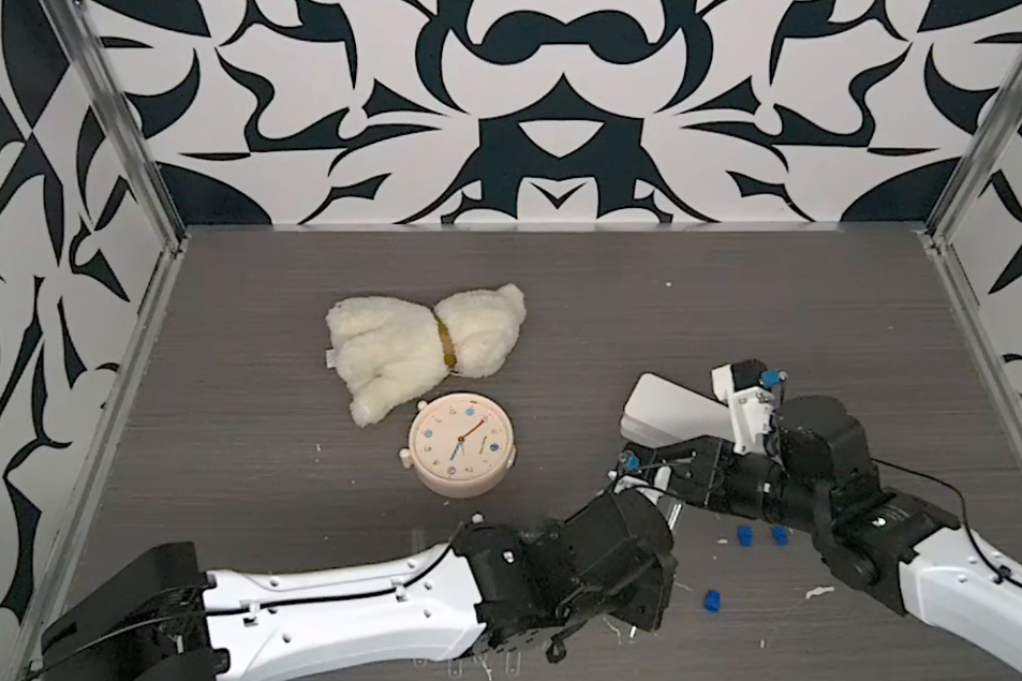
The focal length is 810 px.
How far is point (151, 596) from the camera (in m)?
0.436
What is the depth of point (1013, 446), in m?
1.015
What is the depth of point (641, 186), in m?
1.223
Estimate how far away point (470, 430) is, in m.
0.979
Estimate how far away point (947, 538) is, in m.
0.594
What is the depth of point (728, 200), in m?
1.240
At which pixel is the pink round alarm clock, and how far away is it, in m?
(461, 443), 0.969 m
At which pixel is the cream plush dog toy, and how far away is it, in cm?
(385, 351), 96.4 cm
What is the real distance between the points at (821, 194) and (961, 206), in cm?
20.2
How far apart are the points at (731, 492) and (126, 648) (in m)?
0.497
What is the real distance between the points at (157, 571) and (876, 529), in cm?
50.5
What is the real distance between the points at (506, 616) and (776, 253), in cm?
85.1
